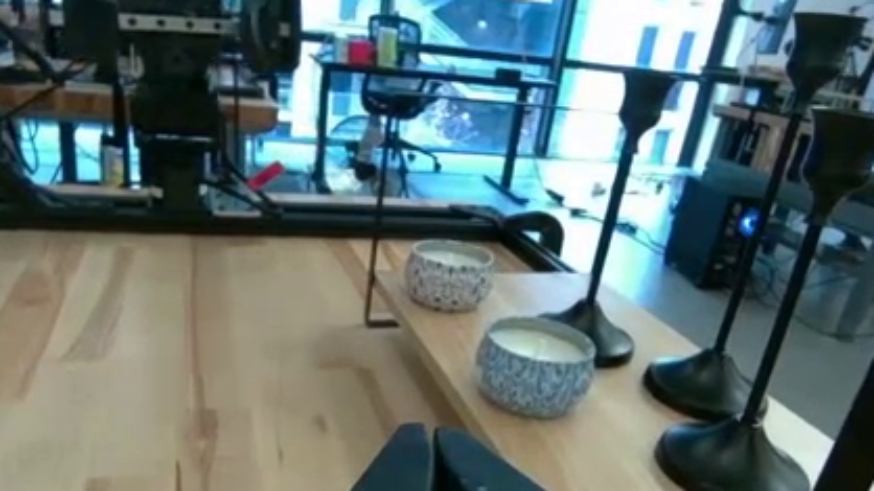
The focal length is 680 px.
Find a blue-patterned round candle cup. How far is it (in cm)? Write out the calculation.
Location: (536, 356)
Opposite edges: (480, 354), (589, 381)
Size in pixels = √((589 - 480)² + (381 - 354)²) = 112 px
Physical size ≈ 5.7 cm
Distance from the camera = focal length × physical size / size in pixels = 680 × 5.7 / 112 = 34.6 cm
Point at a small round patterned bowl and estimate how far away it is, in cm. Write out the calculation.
Location: (452, 266)
Opposite edges: (406, 275), (492, 275)
Size in pixels = 492 - 406 = 86 px
Physical size ≈ 5.9 cm
Distance from the camera = focal length × physical size / size in pixels = 680 × 5.9 / 86 = 46.7 cm
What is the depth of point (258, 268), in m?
0.648
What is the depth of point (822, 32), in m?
0.320
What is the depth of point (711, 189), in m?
3.413
